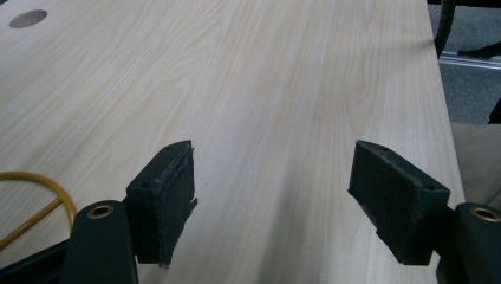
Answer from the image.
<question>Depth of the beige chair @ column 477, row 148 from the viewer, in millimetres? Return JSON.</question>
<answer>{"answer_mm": 269}</answer>
